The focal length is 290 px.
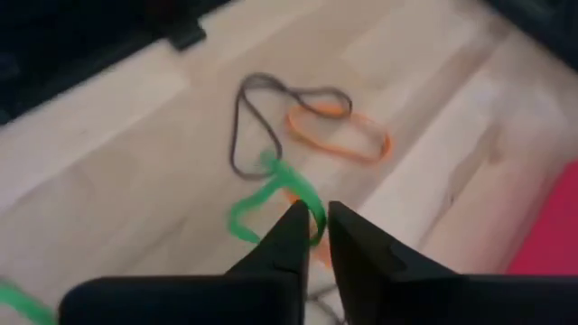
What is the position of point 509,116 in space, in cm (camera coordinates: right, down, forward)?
(18.6, -4.1, 24.8)

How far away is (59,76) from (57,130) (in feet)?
0.122

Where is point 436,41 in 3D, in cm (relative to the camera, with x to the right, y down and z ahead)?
(13.2, -11.2, 26.7)

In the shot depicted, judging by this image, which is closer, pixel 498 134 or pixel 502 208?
pixel 502 208

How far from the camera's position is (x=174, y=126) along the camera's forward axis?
0.187 m

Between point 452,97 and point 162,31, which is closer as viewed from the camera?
point 162,31

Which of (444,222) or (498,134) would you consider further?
(498,134)

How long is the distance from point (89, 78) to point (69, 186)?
0.073 metres

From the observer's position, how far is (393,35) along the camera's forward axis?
0.844 feet

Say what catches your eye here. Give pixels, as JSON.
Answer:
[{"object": "orange band", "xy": [349, 136]}, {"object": "dark band", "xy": [248, 126]}, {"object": "green rubber band", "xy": [267, 194]}]

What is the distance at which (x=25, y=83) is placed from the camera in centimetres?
17.5

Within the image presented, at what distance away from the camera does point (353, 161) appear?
0.663ft

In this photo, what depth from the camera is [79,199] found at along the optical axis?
0.161m

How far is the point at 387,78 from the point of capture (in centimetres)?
23.7

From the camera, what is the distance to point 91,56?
192 mm

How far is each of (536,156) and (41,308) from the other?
340 millimetres

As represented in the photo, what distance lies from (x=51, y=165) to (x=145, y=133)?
2.06 inches

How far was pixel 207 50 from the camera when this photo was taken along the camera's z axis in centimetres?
21.4
